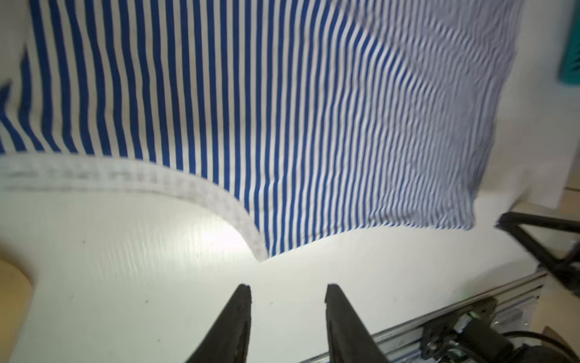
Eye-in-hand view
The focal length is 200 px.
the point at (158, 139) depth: 16.5 centimetres.
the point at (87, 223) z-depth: 16.2 centimetres.
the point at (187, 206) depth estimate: 18.3 centimetres.
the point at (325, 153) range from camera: 21.7 centimetres.
